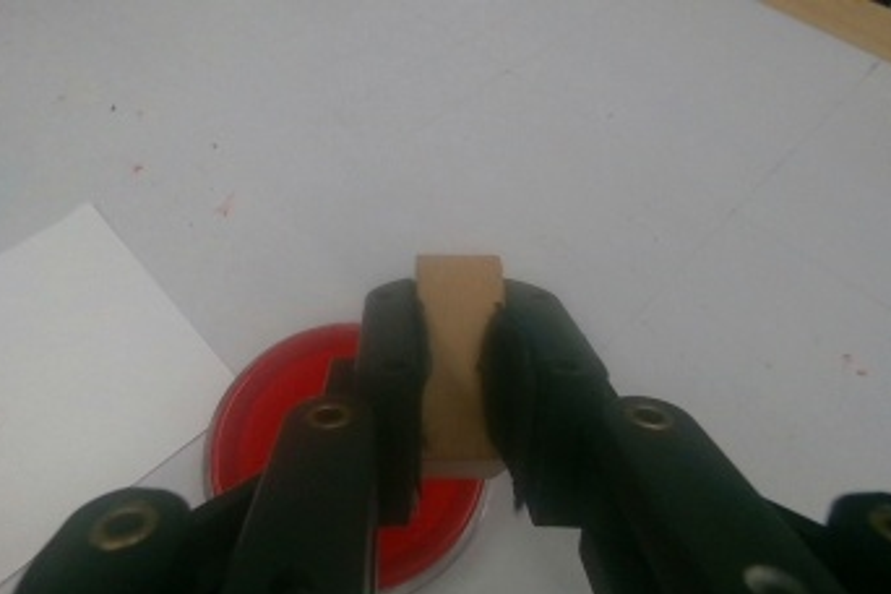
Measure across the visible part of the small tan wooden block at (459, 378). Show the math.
Real size ≈ 3.9 cm
Edges: (459, 256), (459, 475)
Apparent size = 475 - 256 = 219 px
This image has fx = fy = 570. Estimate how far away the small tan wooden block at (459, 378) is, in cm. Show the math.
Distance from the camera = focal length × real size / apparent size = 570 × 3.9 / 219 = 10.2 cm
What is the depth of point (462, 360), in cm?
9.8
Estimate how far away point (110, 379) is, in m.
0.179
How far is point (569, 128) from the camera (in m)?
0.248
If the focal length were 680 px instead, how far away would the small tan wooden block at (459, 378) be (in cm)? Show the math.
Distance from the camera = focal length × real size / apparent size = 680 × 3.9 / 219 = 12.1 cm
